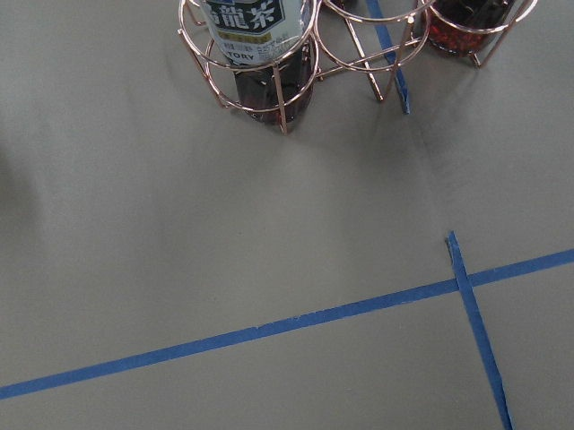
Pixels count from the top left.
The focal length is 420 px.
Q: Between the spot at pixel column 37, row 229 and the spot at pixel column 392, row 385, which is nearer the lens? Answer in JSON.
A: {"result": "spot at pixel column 392, row 385"}
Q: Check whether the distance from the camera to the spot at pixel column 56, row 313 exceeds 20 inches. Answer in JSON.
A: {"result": false}
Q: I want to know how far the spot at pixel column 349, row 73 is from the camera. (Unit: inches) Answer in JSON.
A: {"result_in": 14.4}
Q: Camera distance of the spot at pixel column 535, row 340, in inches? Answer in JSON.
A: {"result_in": 12.3}
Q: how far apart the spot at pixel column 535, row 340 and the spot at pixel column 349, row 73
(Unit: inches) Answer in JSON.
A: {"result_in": 10.3}
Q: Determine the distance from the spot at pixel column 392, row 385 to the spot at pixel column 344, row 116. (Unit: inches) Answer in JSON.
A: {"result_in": 8.7}
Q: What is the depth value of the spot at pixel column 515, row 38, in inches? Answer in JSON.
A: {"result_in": 14.0}
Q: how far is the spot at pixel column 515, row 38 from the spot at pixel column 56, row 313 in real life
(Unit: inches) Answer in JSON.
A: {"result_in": 17.9}
